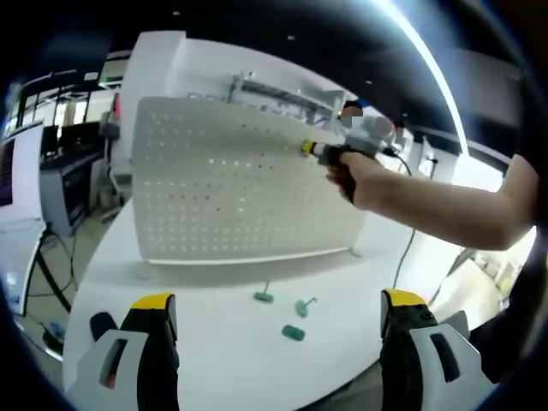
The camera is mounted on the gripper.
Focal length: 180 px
Input: How far does pixel (328, 241) sit from pixel (321, 248)?
1) 5.3 cm
2) 3.4 cm
Output: 2
Input: Looking at this photo, what's the depth of pixel (328, 224)?
1) 54.6 cm
2) 34.6 cm
3) 21.9 cm
4) 13.9 cm
Output: 1
Input: Does the white table at (223, 342) appear closer to the camera than the white perforated mounting plate at (231, 193) in this picture?
1) No
2) Yes
Output: 2
Input: Can you tell how much farther the camera is from pixel (321, 248) than from pixel (209, 212)?
1) 5.1 cm
2) 8.2 cm
3) 21.3 cm
4) 13.2 cm
Output: 3
Input: Give me the direct distance from the white table at (223, 342) to the white perforated mounting plate at (231, 193).
1) 14.6 cm
2) 60.0 cm
3) 29.6 cm
Output: 3
Input: Of pixel (380, 96) and pixel (273, 71), is the latter farther from the camera?
1) Yes
2) No
Output: 2
Input: What is the distance between pixel (380, 96) and pixel (328, 224), measured point to point?
1) 235.3 cm
2) 147.9 cm
3) 595.4 cm
4) 374.3 cm
Output: 4
